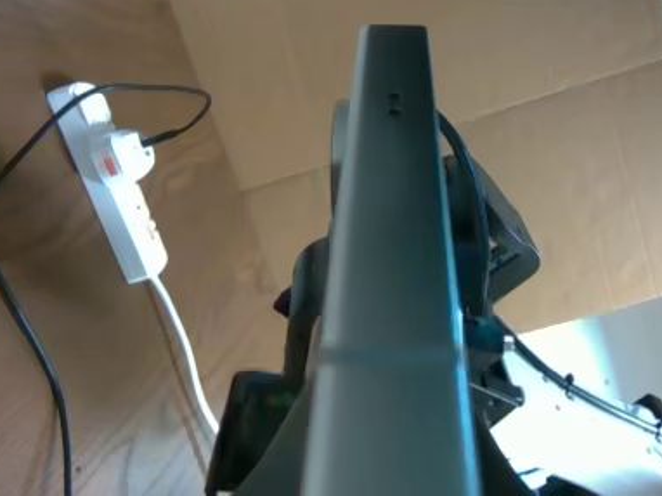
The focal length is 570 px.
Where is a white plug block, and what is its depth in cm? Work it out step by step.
Position in the image: (101, 143)
Edges: (86, 98), (162, 267)
Size in the image = sqrt((162 - 86)^2 + (267 - 98)^2) = 185 px
Real size ≈ 18.7 cm
Depth = focal length * real size / size in the image = 570 * 18.7 / 185 = 57.6 cm
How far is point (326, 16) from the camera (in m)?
0.921
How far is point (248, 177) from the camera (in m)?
0.991
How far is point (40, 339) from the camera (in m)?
0.432
